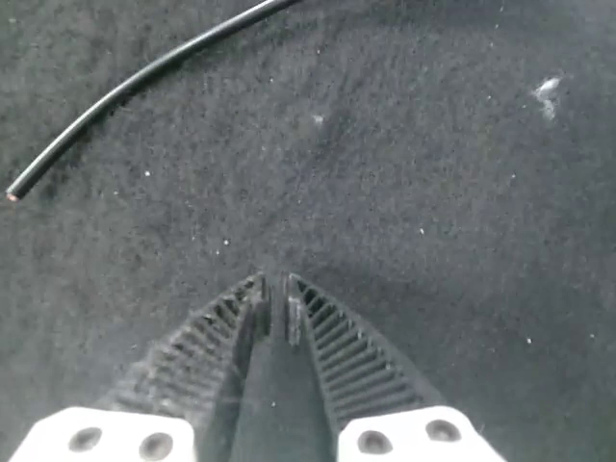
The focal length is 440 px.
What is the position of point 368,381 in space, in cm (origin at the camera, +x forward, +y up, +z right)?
(9.0, -3.2, 1.3)

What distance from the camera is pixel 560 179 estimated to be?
5.46 inches

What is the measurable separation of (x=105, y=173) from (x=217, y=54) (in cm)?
5.3

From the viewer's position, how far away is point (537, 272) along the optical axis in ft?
0.442

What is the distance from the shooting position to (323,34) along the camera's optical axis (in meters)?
0.143

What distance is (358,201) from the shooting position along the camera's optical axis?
139mm

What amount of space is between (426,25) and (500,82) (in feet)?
0.098

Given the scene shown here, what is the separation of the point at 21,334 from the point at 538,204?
0.167m

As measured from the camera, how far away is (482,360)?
13.1cm

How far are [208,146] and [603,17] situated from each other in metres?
0.135

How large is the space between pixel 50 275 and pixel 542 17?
178mm

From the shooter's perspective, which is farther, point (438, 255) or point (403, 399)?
point (438, 255)

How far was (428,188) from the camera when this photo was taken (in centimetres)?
13.6

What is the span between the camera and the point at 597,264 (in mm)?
136

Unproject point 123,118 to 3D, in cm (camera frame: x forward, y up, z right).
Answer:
(14.1, 3.4, -5.8)

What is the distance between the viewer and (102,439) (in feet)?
0.237

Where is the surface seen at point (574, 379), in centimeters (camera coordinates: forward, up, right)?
(12.9, -4.6, 8.0)

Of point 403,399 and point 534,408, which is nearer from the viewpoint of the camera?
point 403,399

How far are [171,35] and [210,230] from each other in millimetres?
64

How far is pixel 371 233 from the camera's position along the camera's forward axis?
13.5cm
